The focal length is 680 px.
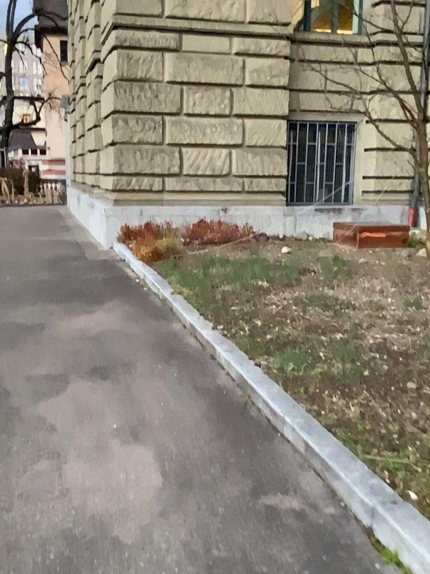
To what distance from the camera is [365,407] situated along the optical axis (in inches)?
149

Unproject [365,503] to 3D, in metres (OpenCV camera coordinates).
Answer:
(0.60, 0.87, 2.75)

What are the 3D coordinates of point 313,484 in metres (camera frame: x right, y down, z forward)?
(0.45, 0.89, 3.09)

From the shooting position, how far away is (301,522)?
9.08 ft

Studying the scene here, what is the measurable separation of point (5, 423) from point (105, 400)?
0.61 m

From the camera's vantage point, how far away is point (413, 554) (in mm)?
2397

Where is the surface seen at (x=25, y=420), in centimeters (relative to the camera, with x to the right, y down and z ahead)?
(-107, 75, 382)

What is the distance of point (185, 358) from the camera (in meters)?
4.96

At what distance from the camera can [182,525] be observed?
273 cm

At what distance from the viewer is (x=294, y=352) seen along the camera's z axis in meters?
4.72

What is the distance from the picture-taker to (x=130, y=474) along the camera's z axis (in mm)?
3179

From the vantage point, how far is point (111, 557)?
2512 millimetres

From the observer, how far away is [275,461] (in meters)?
3.33
